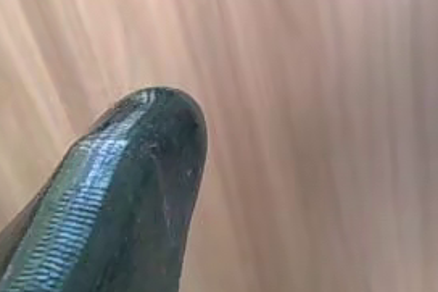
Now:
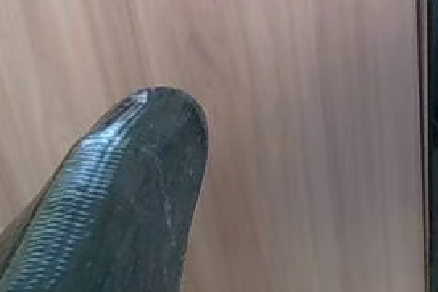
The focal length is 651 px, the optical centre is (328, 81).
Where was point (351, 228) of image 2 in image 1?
[437, 187]
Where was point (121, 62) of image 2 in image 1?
[205, 20]
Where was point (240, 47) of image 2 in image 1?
[328, 7]
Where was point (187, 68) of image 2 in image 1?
[272, 28]
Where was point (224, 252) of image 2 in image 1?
[306, 205]
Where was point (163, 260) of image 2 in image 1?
on the gripper
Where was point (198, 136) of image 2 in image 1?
on the gripper
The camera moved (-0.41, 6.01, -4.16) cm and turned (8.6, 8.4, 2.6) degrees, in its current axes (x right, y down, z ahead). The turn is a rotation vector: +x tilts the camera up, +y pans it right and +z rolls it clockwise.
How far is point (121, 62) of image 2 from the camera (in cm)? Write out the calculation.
Same point in image 1: (205, 20)
Lens distortion: small
Corrected for the turn = (205, 20) rotated by (-8.6, -8.4, -2.6) degrees = (102, 126)
Disparity in y = 126 - 62 = 64 px
Pixels from centre = 126 - 81 = 45 px
Depth = (focal length * move down - pixels from centre * move ahead) / disparity = (651 * 6.01 - 45 * (-4.16)) / 64 = (3912.51 - (-187.2)) / 64 = 4099.71 / 64 = 64.1 cm
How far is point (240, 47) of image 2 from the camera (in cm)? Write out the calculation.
Same point in image 1: (328, 7)
Lens distortion: small
Corrected for the turn = (328, 7) rotated by (-8.6, -8.4, -2.6) degrees = (231, 107)
Disparity in y = 107 - 47 = 60 px
Pixels from centre = 107 - 81 = 26 px
Depth = (focal length * move down - pixels from centre * move ahead) / disparity = (651 * 6.01 - 26 * (-4.16)) / 60 = (3912.51 - (-108.16)) / 60 = 4020.67 / 60 = 67.0 cm
